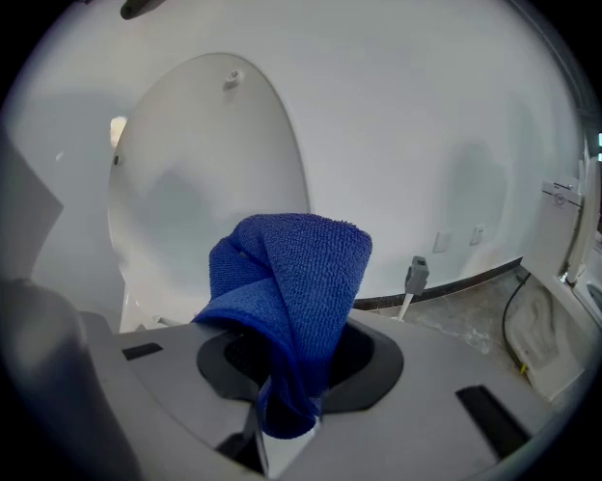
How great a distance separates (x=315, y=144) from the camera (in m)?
0.38

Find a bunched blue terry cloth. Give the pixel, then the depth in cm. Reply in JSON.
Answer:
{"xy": [292, 280], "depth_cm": 7.9}

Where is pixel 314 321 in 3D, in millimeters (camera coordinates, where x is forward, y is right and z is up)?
(71, 7, -43)

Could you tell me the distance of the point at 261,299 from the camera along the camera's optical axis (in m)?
0.08

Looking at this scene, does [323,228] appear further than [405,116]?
No

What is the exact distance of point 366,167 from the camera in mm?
389

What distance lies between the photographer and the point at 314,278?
0.07 meters

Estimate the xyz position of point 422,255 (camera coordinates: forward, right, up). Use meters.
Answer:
(0.511, 0.514, -0.070)

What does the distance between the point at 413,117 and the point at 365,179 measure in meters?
0.27

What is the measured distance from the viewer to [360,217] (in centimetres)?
46.7

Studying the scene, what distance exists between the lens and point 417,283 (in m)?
0.35

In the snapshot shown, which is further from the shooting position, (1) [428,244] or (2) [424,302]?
(2) [424,302]

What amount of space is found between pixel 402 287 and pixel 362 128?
0.69 m

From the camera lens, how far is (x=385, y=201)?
0.43m

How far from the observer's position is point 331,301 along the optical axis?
0.07 metres

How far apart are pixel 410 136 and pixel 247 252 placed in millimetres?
544

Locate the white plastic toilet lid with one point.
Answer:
[201, 173]

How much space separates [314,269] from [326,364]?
0.06 metres

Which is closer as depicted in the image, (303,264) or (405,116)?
(303,264)
